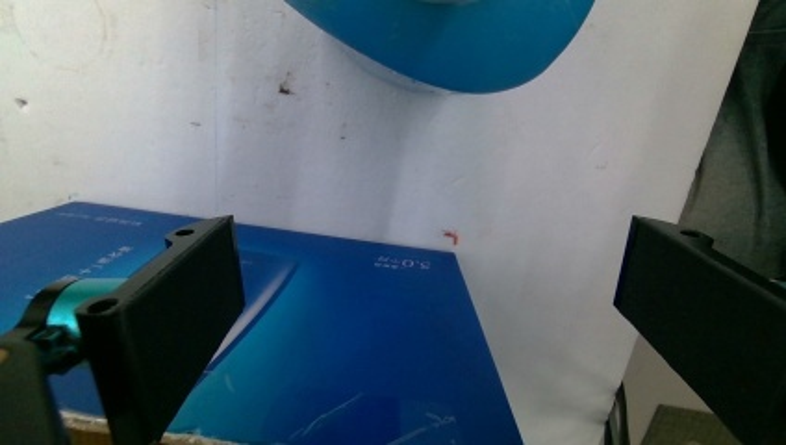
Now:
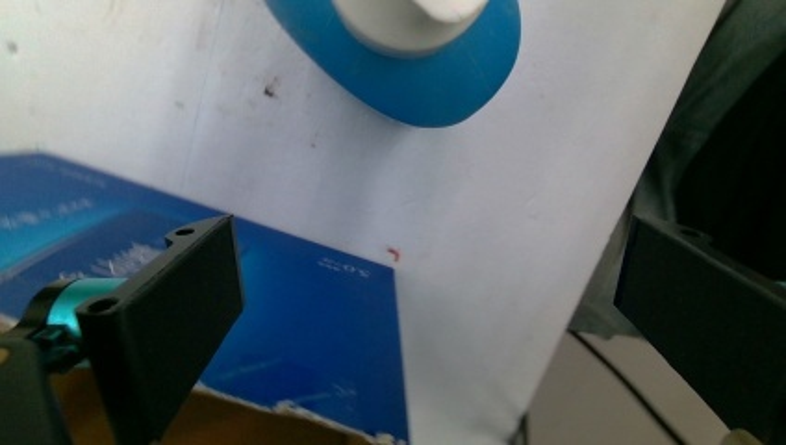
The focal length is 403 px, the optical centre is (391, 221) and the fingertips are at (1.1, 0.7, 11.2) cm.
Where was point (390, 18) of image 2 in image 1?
out of view
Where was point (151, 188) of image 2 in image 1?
[187, 217]
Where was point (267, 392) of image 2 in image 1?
[356, 439]
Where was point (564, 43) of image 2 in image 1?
out of view
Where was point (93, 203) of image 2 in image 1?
[132, 245]
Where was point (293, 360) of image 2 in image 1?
[376, 391]
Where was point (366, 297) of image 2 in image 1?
[434, 293]
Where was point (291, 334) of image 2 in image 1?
[366, 358]
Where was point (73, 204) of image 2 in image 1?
[111, 252]
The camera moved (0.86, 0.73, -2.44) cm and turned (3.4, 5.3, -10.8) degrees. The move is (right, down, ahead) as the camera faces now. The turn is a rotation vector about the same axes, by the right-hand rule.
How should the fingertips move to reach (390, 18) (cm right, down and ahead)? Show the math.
Same point in image 1: out of view, so can't triangulate
Depth by eye ≈ 11.4 cm
Right of the camera = (x - centre x) × depth / focal length = (390 - 391) × 11.4 / 403 = 0.0 cm
Down from the camera = (y - centre y) × depth / focal length = (18 - 221) × 11.4 / 403 = -5.7 cm
Offset = (right, down, depth) - fingertips = (0.0, -5.7, 11.4) - (1.1, 0.7, 11.2) = (-1.1, -6.4, 0.2) cm
Is that point where the fingertips would close? no
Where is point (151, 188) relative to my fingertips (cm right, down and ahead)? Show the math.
Same point in image 1: (187, 217)
Lens distortion: small, but there's too little parallax to triangulate reliably
Depth by eye ≈ 26.5 cm
Right of the camera = (x - centre x) × depth / focal length = (151 - 391) × 26.5 / 403 = -15.8 cm
Down from the camera = (y - centre y) × depth / focal length = (188 - 221) × 26.5 / 403 = -2.2 cm
Offset = (right, down, depth) - fingertips = (-15.8, -2.2, 26.5) - (1.1, 0.7, 11.2) = (-16.9, -2.9, 15.3) cm
Is that point where the fingertips would close? no
